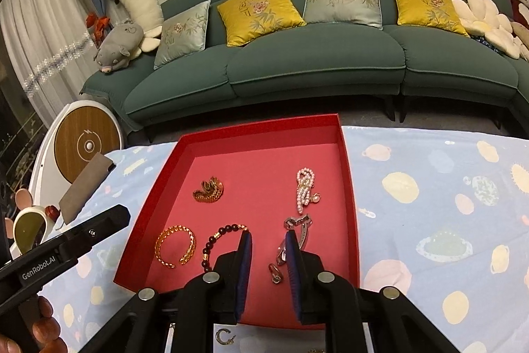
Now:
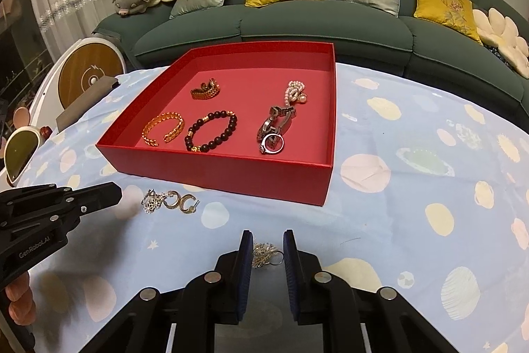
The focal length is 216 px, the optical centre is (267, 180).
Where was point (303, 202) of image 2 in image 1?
hidden
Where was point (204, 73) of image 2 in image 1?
[202, 159]
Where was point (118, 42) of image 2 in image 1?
[107, 102]
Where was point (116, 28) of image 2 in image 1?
[102, 86]
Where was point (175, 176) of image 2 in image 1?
hidden
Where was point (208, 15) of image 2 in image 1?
[192, 63]
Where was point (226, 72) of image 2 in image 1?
[226, 159]
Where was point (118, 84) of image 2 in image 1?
[114, 166]
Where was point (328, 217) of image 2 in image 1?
hidden
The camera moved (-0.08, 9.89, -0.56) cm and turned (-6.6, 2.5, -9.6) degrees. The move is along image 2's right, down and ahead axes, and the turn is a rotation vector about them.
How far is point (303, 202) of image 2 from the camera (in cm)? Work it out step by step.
In image 1: hidden, so can't triangulate
Depth ≈ 16.8 cm
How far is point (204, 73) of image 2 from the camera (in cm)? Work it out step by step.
In image 1: (202, 159)
Lens distortion: too large to triangulate
Depth ≈ 33.6 cm
